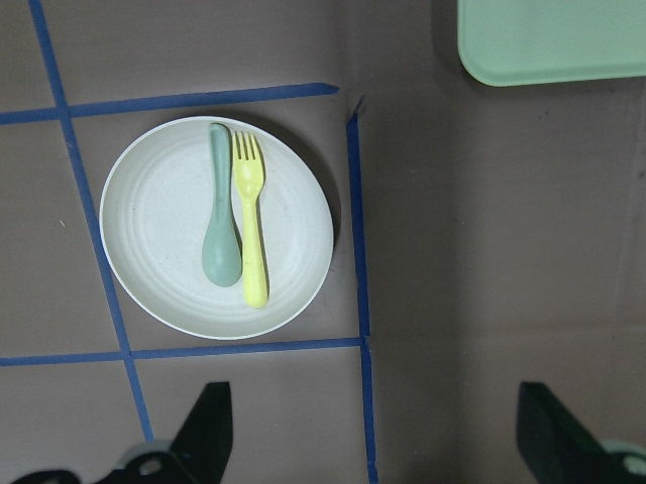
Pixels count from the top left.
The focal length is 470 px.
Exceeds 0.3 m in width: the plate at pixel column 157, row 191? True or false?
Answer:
false
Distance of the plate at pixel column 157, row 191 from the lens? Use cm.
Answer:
41.6
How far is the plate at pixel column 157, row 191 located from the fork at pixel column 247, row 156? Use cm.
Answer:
9.0
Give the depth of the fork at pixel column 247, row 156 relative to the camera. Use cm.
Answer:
39.4
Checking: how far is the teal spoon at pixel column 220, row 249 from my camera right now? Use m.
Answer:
0.418
